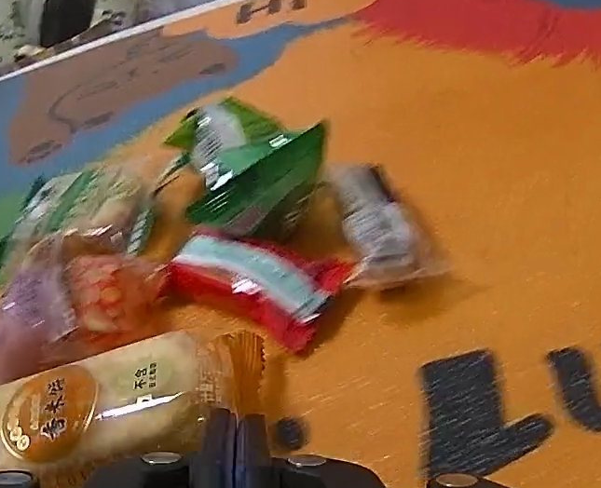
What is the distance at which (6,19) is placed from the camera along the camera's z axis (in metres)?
1.55

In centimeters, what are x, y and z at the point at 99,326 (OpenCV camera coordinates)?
(-6.1, 2.5, 20.6)

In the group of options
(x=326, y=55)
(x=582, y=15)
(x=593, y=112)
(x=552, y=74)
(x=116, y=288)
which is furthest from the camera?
(x=326, y=55)

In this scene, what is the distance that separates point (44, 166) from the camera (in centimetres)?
36.6

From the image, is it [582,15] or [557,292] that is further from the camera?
[582,15]

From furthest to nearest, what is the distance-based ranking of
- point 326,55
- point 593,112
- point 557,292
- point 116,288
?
point 326,55, point 593,112, point 116,288, point 557,292

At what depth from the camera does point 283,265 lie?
0.21 m

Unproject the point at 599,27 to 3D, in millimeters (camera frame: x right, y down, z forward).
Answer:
(151, -108, 315)

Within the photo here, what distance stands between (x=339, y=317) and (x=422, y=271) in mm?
29

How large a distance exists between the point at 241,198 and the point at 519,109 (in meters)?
0.13

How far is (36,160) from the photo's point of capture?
37.6 cm

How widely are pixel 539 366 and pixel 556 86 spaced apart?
15.3 centimetres

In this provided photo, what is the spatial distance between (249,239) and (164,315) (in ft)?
0.13

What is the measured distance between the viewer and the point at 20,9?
1551 mm

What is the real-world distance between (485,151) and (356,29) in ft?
0.52

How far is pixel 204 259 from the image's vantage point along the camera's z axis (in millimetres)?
224

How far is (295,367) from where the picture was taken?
20.2 centimetres

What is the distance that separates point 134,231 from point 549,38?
0.710ft

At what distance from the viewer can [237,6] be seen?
483mm

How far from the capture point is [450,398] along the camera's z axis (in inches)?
7.04

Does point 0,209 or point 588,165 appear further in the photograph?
point 0,209

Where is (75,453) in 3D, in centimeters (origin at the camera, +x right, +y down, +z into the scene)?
(-4.5, 4.2, 13.1)

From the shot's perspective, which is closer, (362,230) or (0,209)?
(362,230)
